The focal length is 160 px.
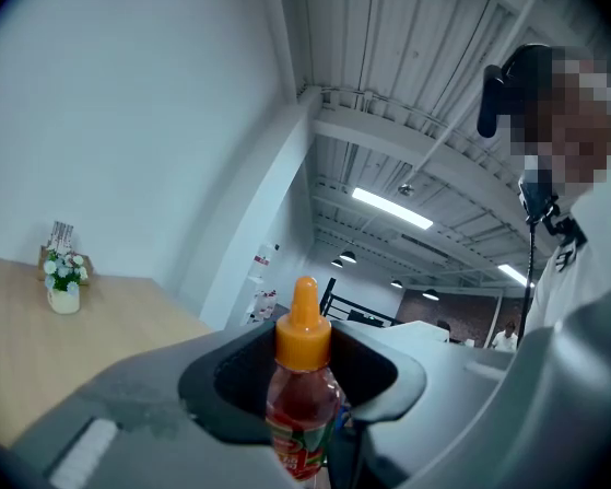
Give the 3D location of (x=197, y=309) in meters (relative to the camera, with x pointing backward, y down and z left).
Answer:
(-1.012, 0.473, 0.768)

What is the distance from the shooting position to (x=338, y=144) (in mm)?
2154

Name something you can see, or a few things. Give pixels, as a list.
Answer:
- bottle (303, 404)

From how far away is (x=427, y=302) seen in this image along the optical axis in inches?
193.21

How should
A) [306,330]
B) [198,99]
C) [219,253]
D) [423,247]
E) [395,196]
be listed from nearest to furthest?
[306,330] → [198,99] → [219,253] → [395,196] → [423,247]

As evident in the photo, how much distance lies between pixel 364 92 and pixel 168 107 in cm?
165.5

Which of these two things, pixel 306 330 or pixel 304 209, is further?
pixel 304 209

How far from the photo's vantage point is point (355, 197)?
2.13 m

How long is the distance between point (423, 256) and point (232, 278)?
451.9 cm

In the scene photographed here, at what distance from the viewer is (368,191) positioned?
195.7 centimetres

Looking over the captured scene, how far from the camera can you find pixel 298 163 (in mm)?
1631

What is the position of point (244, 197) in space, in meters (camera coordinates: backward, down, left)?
(-1.127, -0.343, 0.446)

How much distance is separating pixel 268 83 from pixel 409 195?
1.77m

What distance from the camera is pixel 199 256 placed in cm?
106.5

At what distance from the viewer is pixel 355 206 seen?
10.723ft

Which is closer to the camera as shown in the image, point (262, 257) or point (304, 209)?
point (262, 257)

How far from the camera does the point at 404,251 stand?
4.21 meters

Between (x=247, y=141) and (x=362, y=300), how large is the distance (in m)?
5.09
